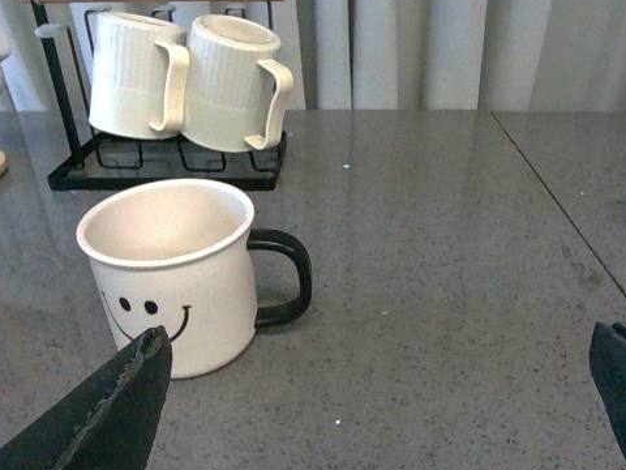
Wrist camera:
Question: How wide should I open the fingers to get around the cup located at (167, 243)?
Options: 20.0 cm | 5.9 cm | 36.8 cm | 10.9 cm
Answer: 10.9 cm

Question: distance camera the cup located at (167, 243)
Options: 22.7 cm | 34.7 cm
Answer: 34.7 cm

